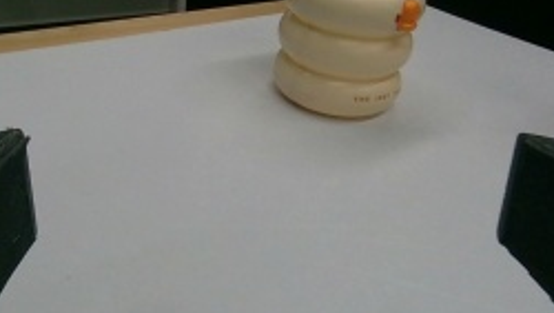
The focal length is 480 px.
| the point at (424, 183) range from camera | 320 mm |
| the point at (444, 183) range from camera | 324 mm |
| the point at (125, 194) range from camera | 262 mm |
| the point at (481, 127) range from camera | 397 mm |
